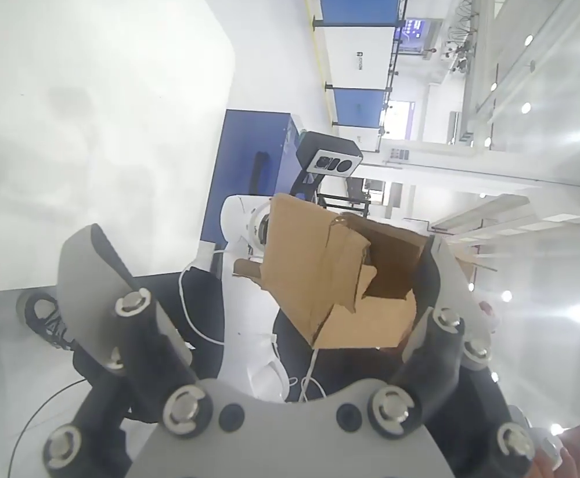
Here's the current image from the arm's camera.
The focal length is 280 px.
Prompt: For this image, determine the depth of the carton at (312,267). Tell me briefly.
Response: It's 0.17 m away.

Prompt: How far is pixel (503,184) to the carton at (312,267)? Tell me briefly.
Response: 6.90 m

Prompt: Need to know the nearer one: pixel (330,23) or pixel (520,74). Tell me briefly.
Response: The nearer one is pixel (330,23).

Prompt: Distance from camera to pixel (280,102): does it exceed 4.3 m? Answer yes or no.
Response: No

